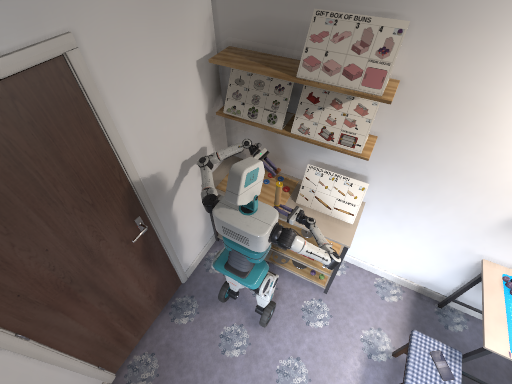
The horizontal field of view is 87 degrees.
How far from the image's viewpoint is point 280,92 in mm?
1585

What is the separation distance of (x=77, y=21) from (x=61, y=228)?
840 mm

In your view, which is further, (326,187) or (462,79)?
(326,187)

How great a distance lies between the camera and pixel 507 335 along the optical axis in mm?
1490

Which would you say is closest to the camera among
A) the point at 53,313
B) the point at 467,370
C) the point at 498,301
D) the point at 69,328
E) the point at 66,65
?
the point at 66,65

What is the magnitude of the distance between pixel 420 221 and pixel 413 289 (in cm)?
87.2

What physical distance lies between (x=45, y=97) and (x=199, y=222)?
1516mm

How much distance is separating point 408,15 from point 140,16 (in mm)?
1161

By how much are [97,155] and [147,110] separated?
34.4 cm

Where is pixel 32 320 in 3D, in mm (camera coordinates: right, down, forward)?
(-1021, 587, 1231)

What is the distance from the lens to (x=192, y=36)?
1496 mm

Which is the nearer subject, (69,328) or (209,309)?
(69,328)

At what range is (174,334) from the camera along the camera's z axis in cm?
217.1

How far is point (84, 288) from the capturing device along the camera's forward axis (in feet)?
4.72

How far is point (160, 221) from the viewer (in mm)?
1806

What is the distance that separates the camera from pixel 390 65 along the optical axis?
1.19 m

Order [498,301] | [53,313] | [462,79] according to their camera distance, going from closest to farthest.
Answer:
[462,79] → [53,313] → [498,301]

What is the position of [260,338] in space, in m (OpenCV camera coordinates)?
(0.036, 1.166, 2.144)

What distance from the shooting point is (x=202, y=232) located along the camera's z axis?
8.039ft

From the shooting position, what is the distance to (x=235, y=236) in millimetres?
1424

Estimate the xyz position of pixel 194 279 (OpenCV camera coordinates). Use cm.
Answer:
(-56.5, 80.4, 247.6)

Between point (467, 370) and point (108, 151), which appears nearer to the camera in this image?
point (108, 151)

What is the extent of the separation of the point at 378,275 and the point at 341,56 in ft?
6.55
